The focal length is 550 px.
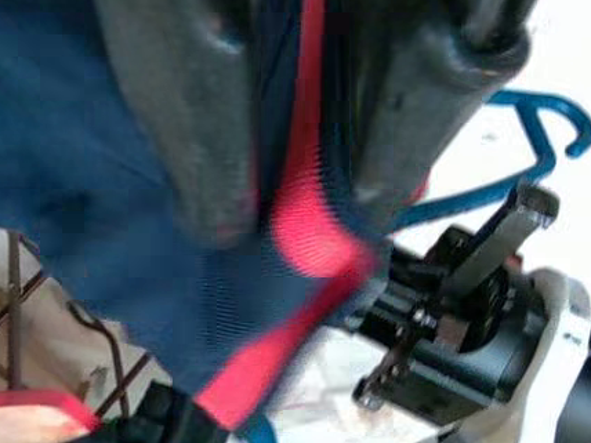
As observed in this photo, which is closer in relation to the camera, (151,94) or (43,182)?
(151,94)

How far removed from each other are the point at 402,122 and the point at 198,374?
0.073 metres

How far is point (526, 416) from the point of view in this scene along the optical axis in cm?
16.7

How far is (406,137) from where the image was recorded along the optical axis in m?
0.067

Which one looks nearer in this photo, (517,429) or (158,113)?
(158,113)

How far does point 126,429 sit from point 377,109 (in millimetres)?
570

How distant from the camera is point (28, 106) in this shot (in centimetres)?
13.4

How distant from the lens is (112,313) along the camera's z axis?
126mm

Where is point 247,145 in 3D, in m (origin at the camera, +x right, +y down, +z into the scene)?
(-0.006, -0.009, 0.069)

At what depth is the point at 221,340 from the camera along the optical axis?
0.105 meters

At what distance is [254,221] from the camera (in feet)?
0.280

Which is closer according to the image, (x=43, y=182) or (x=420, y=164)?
(x=420, y=164)

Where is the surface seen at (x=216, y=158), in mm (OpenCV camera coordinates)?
(-10, -8, 68)

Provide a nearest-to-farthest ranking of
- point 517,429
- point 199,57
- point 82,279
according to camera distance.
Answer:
point 199,57
point 82,279
point 517,429

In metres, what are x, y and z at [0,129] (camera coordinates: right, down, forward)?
(-0.075, -0.024, 0.138)

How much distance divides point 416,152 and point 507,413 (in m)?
0.133

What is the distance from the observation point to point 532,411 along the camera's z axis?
168 mm

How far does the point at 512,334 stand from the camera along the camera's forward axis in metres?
0.179

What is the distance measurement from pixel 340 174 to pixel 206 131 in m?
0.021

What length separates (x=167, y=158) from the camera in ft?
0.230

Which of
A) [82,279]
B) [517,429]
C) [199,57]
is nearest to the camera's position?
[199,57]

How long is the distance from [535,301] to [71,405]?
1.482 ft
